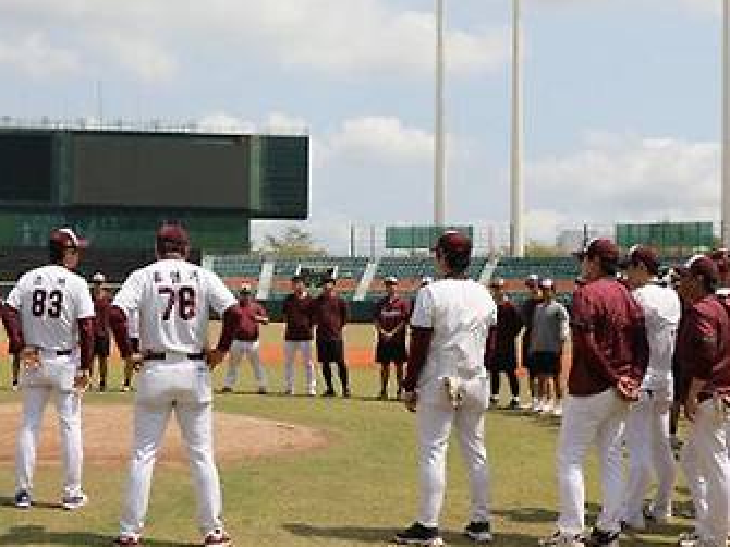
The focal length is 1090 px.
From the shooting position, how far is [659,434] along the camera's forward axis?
9597mm

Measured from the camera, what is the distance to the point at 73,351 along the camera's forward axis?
29.8 feet

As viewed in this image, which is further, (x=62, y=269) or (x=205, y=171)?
(x=205, y=171)

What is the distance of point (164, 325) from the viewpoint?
774 cm

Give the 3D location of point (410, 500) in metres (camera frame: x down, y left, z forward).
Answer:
(2.07, -0.41, 10.14)

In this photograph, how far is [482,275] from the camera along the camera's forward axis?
56.7m

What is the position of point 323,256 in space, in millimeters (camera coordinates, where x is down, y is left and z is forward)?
(-1004, 2404, 62807)

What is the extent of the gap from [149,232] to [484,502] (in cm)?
5689

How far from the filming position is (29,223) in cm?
6367

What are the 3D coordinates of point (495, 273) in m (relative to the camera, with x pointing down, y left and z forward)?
(-0.02, -6.56, 56.48)

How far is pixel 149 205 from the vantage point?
59827 mm

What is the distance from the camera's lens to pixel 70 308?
29.6ft

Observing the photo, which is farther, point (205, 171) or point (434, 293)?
point (205, 171)

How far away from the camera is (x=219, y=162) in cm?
6040

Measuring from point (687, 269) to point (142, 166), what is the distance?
174 feet

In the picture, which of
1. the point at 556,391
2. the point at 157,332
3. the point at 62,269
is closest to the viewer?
the point at 157,332

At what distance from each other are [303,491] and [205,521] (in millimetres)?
2577

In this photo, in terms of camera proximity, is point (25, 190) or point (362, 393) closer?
point (362, 393)

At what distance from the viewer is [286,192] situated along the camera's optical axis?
6289cm

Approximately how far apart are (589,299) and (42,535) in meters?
4.47

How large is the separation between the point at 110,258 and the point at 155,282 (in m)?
55.1

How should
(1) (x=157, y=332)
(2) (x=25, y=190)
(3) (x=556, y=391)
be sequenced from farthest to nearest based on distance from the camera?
(2) (x=25, y=190)
(3) (x=556, y=391)
(1) (x=157, y=332)

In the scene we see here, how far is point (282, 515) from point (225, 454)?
10.4 ft
